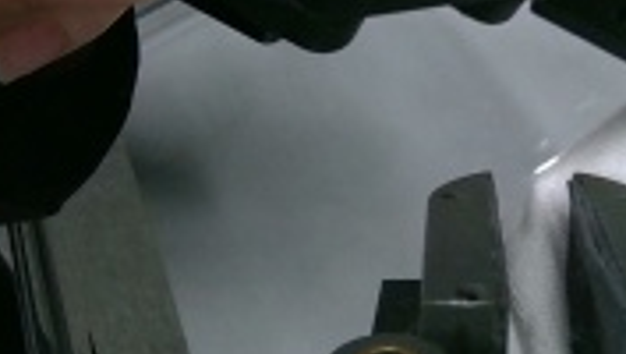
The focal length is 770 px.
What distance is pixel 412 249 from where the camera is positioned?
16.2cm

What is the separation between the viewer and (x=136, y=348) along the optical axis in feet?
0.57

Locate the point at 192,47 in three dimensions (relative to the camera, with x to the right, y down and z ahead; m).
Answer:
(-0.032, -0.036, 0.226)

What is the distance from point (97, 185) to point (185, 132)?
2.5cm

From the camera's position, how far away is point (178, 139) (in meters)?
0.21

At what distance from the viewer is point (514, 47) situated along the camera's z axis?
0.18 metres

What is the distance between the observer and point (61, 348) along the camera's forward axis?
0.18 metres

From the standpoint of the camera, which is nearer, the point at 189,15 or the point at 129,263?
the point at 129,263

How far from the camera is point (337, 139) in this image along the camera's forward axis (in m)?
0.19

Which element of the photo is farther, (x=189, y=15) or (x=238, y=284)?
(x=189, y=15)

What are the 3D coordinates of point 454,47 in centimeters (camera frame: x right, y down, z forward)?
(3.6, -3.2, 19.1)

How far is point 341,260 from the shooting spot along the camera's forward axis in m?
0.17

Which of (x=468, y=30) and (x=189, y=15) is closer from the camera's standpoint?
(x=468, y=30)

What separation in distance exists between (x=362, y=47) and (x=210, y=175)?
0.05 meters

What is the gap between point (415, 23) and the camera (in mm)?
200

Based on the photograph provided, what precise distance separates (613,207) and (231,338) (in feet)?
0.33

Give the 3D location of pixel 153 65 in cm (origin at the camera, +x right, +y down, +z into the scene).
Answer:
(-4.2, -3.1, 22.7)

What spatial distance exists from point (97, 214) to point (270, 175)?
4.5 centimetres

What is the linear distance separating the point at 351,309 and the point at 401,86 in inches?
2.34

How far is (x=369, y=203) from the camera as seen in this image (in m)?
0.17
